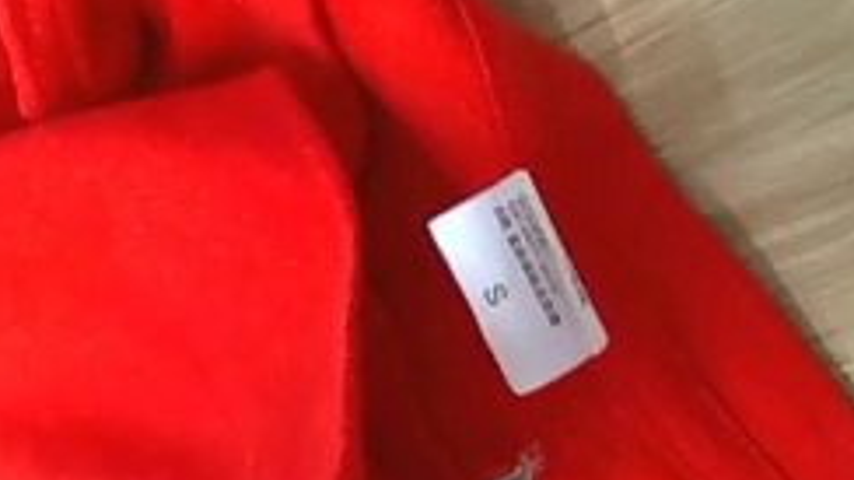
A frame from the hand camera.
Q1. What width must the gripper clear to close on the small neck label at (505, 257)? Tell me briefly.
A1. I'd estimate 15 mm.

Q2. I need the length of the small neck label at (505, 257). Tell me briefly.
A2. I'd put the small neck label at (505, 257) at 25 mm.

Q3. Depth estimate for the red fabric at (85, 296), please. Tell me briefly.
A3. The red fabric at (85, 296) sits about 268 mm away.

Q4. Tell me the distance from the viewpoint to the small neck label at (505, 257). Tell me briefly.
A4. The camera is 175 mm from the small neck label at (505, 257).

